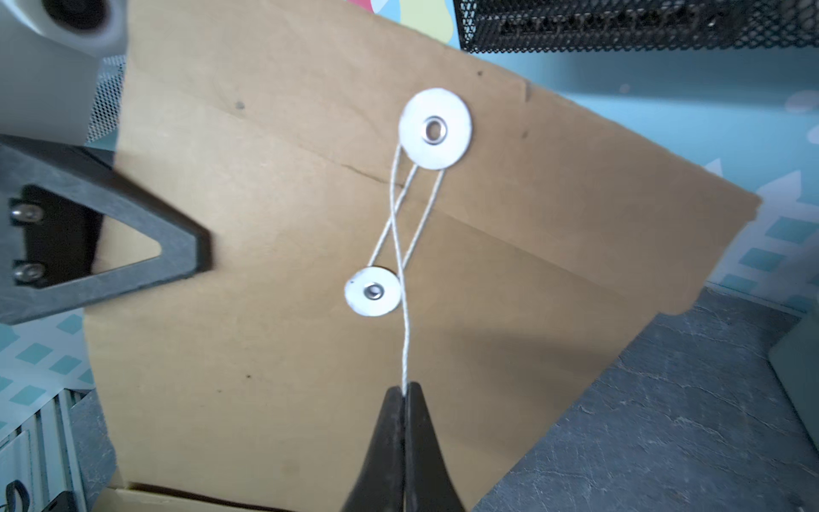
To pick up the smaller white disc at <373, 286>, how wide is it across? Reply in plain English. The smaller white disc at <373, 286> has a width of 2.3 centimetres.
